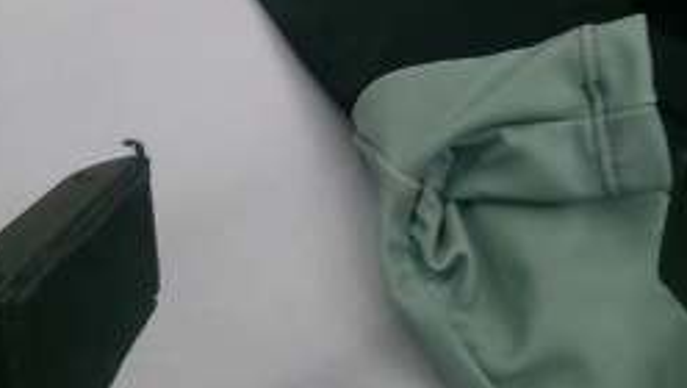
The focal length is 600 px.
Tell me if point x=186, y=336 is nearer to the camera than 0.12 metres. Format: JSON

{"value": false}

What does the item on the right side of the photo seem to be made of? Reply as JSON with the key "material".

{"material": "fabric"}

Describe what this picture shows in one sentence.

A crumpled pale green piece of fabric with a stitched hem lies next to darker material on a plain light surface, with a dark, fabric-like object at the lower left.

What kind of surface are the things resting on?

A plain, pale surface

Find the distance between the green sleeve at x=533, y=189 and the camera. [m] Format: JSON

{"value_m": 0.150}

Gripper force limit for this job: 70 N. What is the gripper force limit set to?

70 N

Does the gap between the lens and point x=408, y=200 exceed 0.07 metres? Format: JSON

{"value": true}

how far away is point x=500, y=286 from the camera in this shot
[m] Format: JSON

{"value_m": 0.155}

